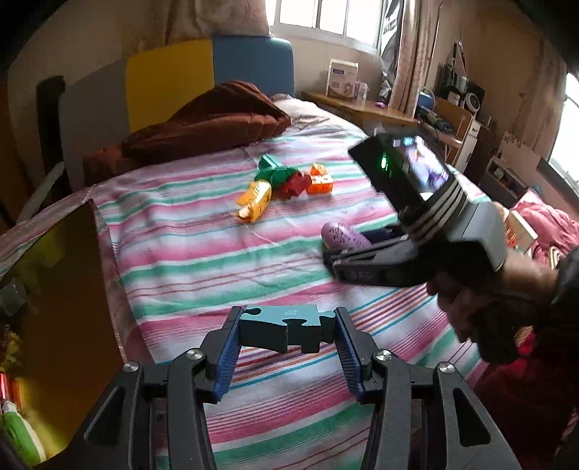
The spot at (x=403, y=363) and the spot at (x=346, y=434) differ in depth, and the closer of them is the spot at (x=403, y=363).
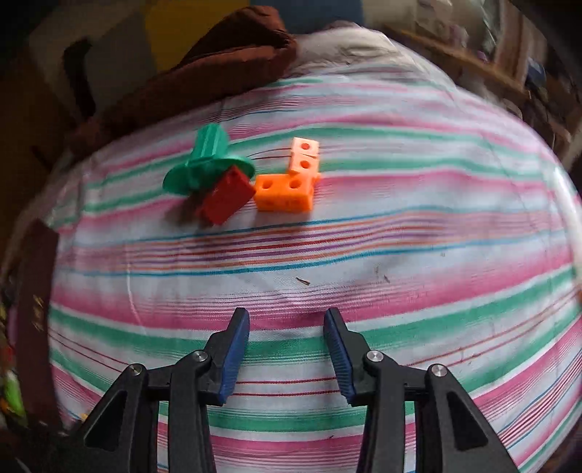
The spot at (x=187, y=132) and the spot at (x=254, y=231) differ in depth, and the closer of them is the spot at (x=254, y=231).
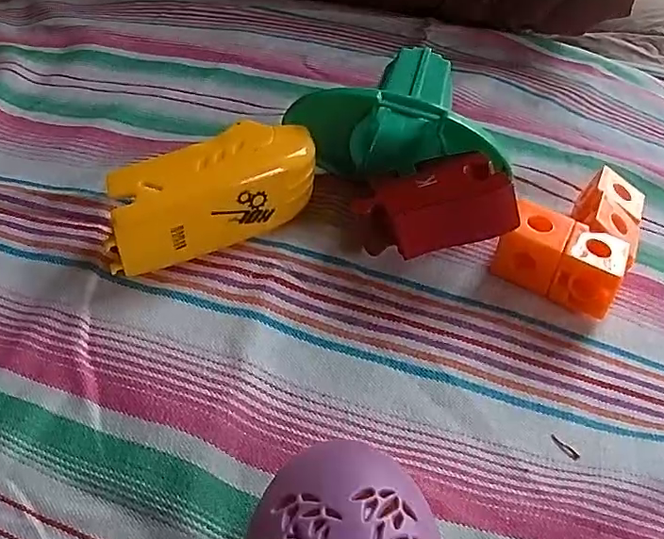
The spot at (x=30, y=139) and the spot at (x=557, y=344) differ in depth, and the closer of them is the spot at (x=557, y=344).
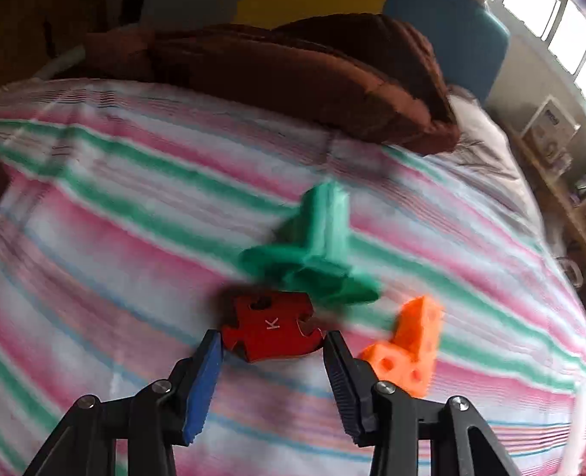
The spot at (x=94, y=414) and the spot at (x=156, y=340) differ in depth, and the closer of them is the spot at (x=94, y=414).
